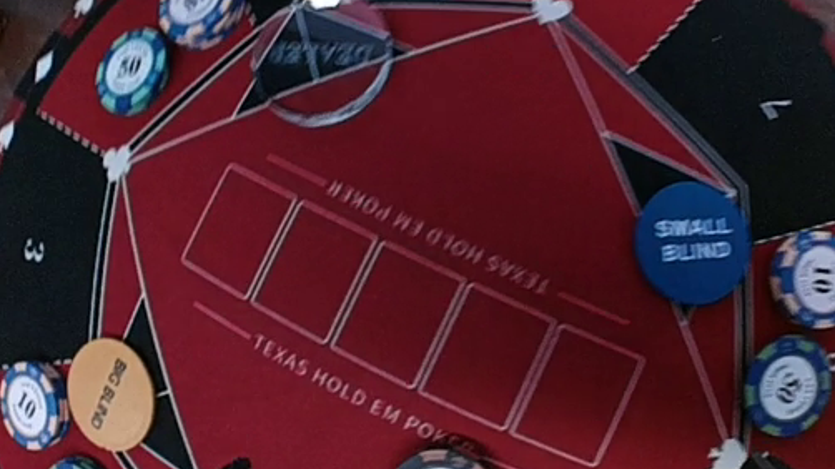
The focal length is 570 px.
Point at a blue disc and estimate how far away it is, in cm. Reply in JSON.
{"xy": [691, 238], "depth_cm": 21.1}
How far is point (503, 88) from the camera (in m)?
0.23
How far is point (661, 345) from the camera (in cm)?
20.5
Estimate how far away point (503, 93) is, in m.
0.23
